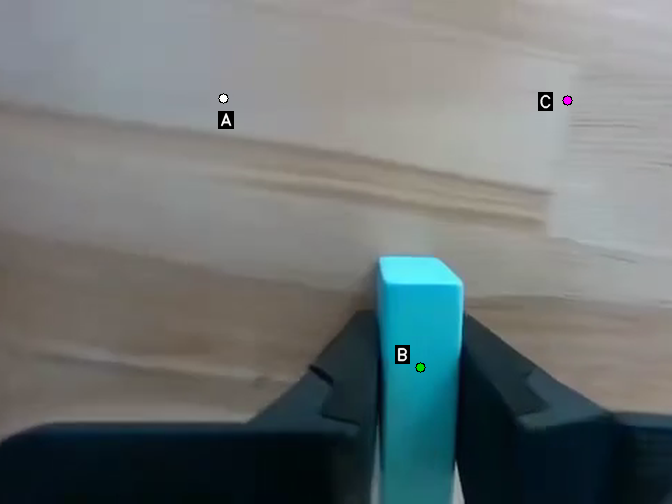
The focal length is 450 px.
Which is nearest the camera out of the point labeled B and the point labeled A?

point labeled B

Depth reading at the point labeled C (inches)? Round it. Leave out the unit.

4

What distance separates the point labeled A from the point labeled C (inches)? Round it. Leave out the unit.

3

